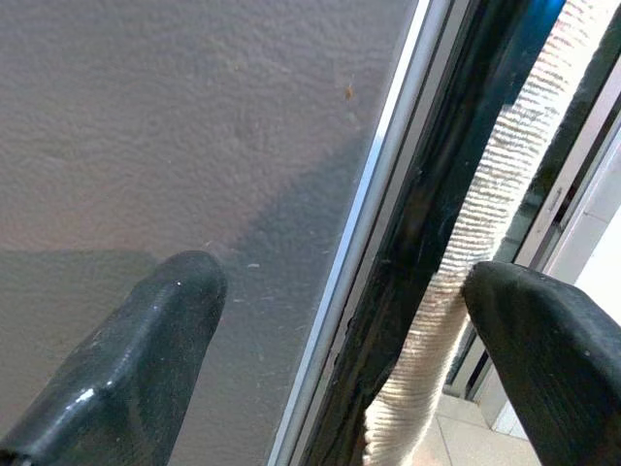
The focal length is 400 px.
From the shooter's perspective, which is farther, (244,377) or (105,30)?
(244,377)

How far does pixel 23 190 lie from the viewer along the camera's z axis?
0.114m

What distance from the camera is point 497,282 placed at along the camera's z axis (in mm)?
87

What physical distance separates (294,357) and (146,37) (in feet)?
0.325

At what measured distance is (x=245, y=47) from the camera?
9.5cm

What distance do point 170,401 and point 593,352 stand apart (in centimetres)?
7.0

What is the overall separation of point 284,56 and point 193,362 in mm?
73

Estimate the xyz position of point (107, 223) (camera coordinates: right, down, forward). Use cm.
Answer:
(-6.1, -0.3, 11.5)

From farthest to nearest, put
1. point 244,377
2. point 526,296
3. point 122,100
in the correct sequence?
point 244,377 → point 122,100 → point 526,296

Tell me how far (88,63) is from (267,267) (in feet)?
0.232

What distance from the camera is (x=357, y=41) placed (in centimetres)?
9.2

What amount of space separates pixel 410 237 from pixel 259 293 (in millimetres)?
47

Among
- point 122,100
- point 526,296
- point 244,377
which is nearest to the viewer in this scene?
point 526,296

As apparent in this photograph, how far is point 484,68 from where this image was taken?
88 mm

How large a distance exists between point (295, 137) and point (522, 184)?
0.192 feet

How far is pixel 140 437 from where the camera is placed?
62 mm

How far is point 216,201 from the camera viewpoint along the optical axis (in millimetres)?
109

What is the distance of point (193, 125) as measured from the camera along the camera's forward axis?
0.102 metres

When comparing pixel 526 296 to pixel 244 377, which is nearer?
pixel 526 296

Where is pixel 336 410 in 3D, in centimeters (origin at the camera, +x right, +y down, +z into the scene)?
(0.7, 5.7, 12.8)

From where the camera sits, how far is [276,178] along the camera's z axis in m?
0.105

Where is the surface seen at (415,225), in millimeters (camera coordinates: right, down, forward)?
(27, -2, 103)
